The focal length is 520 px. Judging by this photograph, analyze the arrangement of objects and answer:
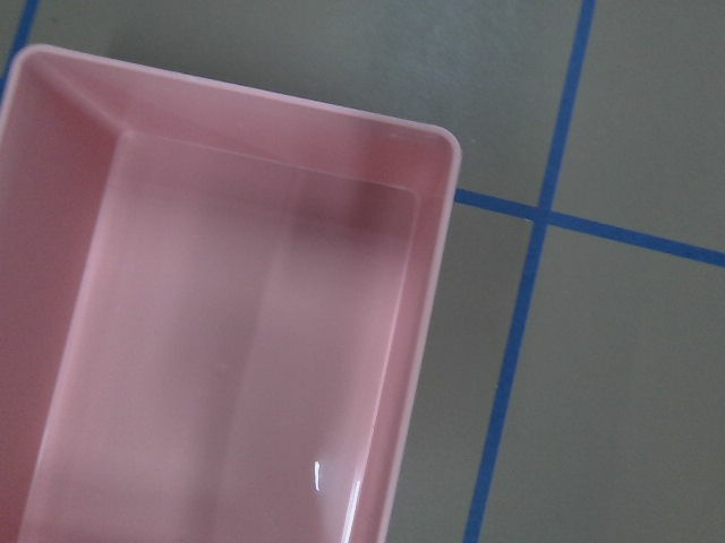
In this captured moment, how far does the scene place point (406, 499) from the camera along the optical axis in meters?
0.360

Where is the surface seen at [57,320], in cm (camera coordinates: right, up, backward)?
(-20.8, -3.5, -35.5)

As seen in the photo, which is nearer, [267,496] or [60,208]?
[60,208]

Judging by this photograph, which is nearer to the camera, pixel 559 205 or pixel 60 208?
pixel 60 208

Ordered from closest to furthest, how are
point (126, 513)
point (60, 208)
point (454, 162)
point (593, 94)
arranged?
point (454, 162), point (60, 208), point (126, 513), point (593, 94)

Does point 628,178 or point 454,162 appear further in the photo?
point 628,178

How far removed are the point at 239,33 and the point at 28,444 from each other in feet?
1.062

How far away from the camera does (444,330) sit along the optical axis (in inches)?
14.51

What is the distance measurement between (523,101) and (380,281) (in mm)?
169

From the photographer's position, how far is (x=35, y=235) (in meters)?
0.317

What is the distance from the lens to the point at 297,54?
0.386 metres

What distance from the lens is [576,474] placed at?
360mm

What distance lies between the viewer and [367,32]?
1.270 ft

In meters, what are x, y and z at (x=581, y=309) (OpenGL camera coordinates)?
(0.153, -0.028, -0.369)

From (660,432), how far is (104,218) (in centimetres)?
41.9

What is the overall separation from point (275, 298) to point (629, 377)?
0.253 meters

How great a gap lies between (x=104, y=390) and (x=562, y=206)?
348 mm

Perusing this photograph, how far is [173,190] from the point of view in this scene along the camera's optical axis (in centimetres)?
37.6

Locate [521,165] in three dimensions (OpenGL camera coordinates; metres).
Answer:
(0.114, 0.075, -0.378)

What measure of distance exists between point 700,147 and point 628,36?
3.83 inches

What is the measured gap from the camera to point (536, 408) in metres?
0.364

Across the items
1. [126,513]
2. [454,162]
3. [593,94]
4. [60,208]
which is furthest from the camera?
[593,94]

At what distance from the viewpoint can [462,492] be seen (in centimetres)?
36.0
